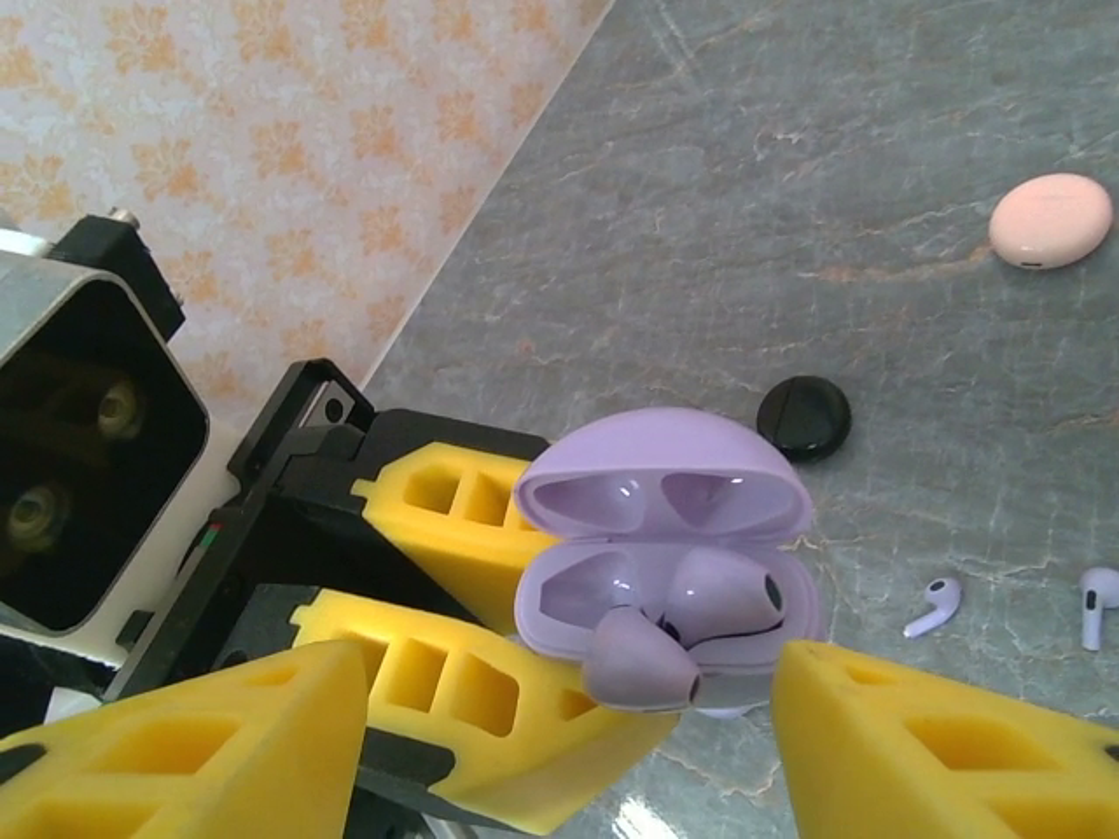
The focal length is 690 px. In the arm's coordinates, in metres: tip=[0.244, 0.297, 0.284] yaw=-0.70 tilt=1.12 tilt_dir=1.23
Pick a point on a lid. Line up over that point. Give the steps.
Lid: pixel (682, 472)
Where the gripper would land: (597, 678)
Gap right in the image ≈ 0.019 m
Gap up in the image ≈ 0.026 m
Image right, in the arm's axes = (cos(yaw), sin(yaw)) = (cos(-0.70), sin(-0.70)) = (0.765, -0.644)
Image up, in the arm's axes = (-sin(yaw), cos(yaw)) = (0.644, 0.765)
Move = gap right × image right + gap up × image up = 0.019 × (0.765, -0.644) + 0.026 × (0.644, 0.765) = (0.031, 0.008) m
New position = tip + move = (0.244, 0.297) + (0.031, 0.008) = (0.275, 0.305) m
Distance to move = √(0.031² + 0.008²) = 0.032 m
Lined up before moving (within 0.02 m)? 0.032 ≥ 0.02, so no
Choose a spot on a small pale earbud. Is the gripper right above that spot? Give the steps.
Small pale earbud: pixel (941, 593)
Where the gripper would land: (597, 678)
Gap right in the image ≈ 0.019 m
Gap up in the image ≈ 0.069 m
Image right, in the arm's axes = (cos(yaw), sin(yaw)) = (cos(-0.70), sin(-0.70)) = (0.765, -0.644)
Image up, in the arm's axes = (-sin(yaw), cos(yaw)) = (0.644, 0.765)
Move = gap right × image right + gap up × image up = 0.019 × (0.765, -0.644) + 0.069 × (0.644, 0.765) = (0.059, 0.041) m
New position = tip + move = (0.244, 0.297) + (0.059, 0.041) = (0.303, 0.338) m
Distance to move = √(0.059² + 0.041²) = 0.072 m
Lined up (within 0.02 m)? 0.072 ≥ 0.02, so no
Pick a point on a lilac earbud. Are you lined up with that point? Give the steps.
Lilac earbud: pixel (724, 595)
Where the gripper would land: (597, 678)
Gap right in the image ≈ 0.019 m
Gap up in the image ≈ 0.010 m
Image right, in the arm's axes = (cos(yaw), sin(yaw)) = (cos(-0.70), sin(-0.70)) = (0.765, -0.644)
Image up, in the arm's axes = (-sin(yaw), cos(yaw)) = (0.644, 0.765)
Move = gap right × image right + gap up × image up = 0.019 × (0.765, -0.644) + 0.010 × (0.644, 0.765) = (0.021, -0.005) m
New position = tip + move = (0.244, 0.297) + (0.021, -0.005) = (0.265, 0.292) m
Distance to move = √(0.021² + (-0.005)²) = 0.022 m
Lined up (within 0.02 m)? 0.022 ≥ 0.02, so no
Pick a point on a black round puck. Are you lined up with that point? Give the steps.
Black round puck: pixel (806, 411)
Where the gripper would land: (597, 678)
Gap right in the image ≈ -0.019 m (measured in the arm's xy plane; from this camera angle, the point appears right of the landing spot)
Gap up in the image ≈ 0.171 m
Image right, in the arm's axes = (cos(yaw), sin(yaw)) = (cos(-0.70), sin(-0.70)) = (0.765, -0.644)
Image up, in the arm's axes = (-sin(yaw), cos(yaw)) = (0.644, 0.765)
Move = gap right × image right + gap up × image up = -0.019 × (0.765, -0.644) + 0.171 × (0.644, 0.765) = (0.096, 0.143) m
New position = tip + move = (0.244, 0.297) + (0.096, 0.143) = (0.340, 0.440) m
Distance to move = √(0.096² + 0.143²) = 0.172 m
Lined up (within 0.02 m)? 0.172 ≥ 0.02, so no
